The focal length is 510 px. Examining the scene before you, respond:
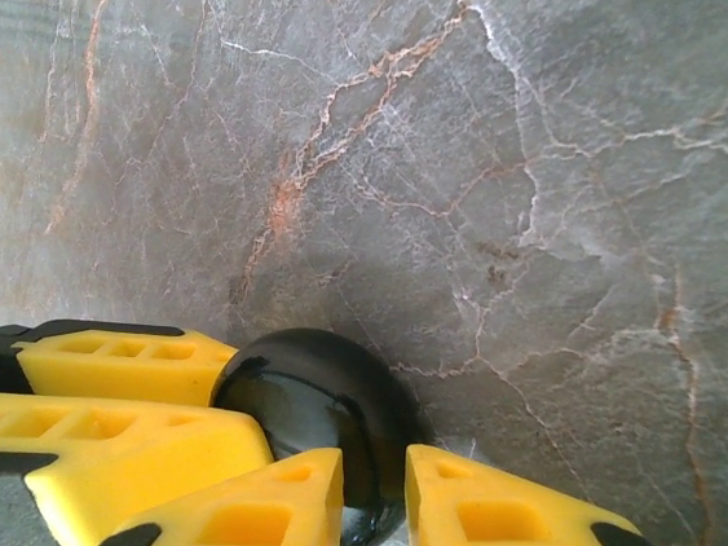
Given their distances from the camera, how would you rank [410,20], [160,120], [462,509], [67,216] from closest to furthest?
1. [462,509]
2. [410,20]
3. [160,120]
4. [67,216]

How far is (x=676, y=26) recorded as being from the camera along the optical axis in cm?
6.3

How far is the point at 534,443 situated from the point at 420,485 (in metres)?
0.026

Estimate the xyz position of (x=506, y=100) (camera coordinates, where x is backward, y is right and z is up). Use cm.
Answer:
(-8.0, 2.3, 2.7)

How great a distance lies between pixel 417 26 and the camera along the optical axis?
8.9 centimetres

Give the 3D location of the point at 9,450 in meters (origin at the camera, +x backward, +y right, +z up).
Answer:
(-0.083, -0.058, -0.029)

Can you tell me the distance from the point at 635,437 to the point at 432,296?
4.1cm

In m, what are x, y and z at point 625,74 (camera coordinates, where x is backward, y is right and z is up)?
(-0.068, 0.036, 0.027)

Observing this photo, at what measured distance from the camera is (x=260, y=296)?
0.135 meters

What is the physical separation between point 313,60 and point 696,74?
0.071m

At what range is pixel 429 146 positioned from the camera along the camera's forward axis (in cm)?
9.1

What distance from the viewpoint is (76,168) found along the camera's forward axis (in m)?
0.207

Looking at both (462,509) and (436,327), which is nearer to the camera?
(462,509)

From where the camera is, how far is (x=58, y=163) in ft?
0.722

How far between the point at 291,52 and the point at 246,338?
77mm

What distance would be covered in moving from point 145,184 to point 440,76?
0.118m

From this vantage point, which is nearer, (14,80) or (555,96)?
(555,96)

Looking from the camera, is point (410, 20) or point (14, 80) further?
point (14, 80)

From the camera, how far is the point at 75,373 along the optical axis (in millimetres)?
122

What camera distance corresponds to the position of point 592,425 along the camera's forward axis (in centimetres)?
8.0

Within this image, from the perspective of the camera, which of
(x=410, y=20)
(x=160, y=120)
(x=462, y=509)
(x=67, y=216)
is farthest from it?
(x=67, y=216)

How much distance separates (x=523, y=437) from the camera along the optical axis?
0.089m
